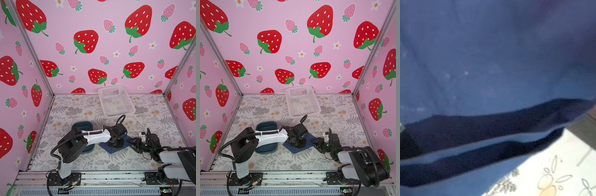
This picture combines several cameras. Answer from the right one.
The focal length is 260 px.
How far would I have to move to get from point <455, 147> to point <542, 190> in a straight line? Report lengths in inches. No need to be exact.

3 inches

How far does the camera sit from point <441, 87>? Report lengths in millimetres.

90 millimetres

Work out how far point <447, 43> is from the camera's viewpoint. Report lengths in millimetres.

85 millimetres

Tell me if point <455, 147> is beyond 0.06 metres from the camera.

yep

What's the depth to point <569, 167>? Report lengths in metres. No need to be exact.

0.16 metres

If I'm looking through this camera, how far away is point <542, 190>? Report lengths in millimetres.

155 millimetres

